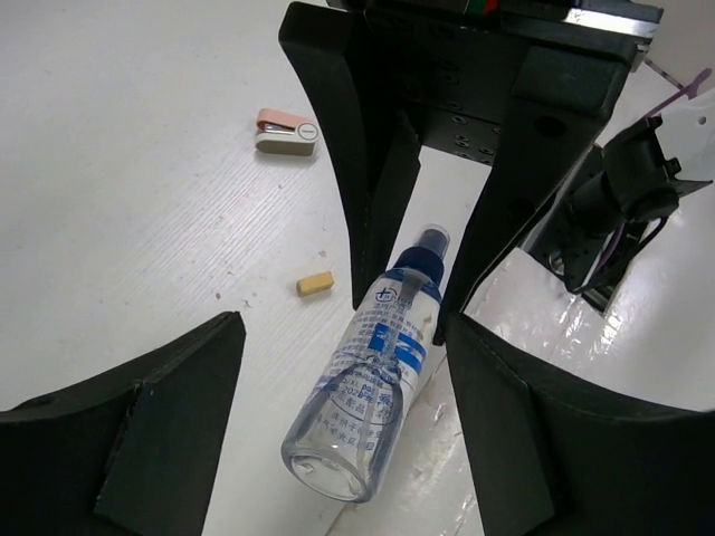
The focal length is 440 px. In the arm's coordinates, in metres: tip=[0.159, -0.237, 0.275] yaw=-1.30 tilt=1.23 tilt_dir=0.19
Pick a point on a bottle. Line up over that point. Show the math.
Bottle: at (375, 375)
Where the gripper would land: (339, 326)
Offset right in the image ≈ 0.009 m
Offset up in the image ≈ -0.020 m
Image right, in the arm's axes = (cos(yaw), sin(yaw)) = (cos(-1.30), sin(-1.30)) = (0.267, -0.964)
Image up, in the arm's axes = (-sin(yaw), cos(yaw)) = (0.964, 0.267)
Move = offset right × image right + offset up × image up = 0.009 × (0.267, -0.964) + (-0.020) × (0.964, 0.267) = (-0.017, -0.014) m
New position = tip + move = (0.159, -0.237) + (-0.017, -0.014) = (0.142, -0.251) m
Distance to move = √((-0.017)² + (-0.014)²) = 0.022 m
Lined up before the move (within 0.02 m)? 0.022 ≥ 0.02, so no
